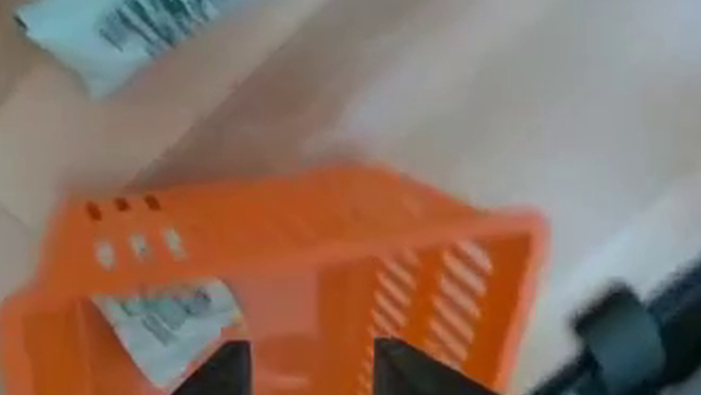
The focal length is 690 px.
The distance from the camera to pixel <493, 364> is 17.0 centimetres.
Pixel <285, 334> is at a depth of 20.6 centimetres.
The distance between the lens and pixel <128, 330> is 17.8 centimetres.
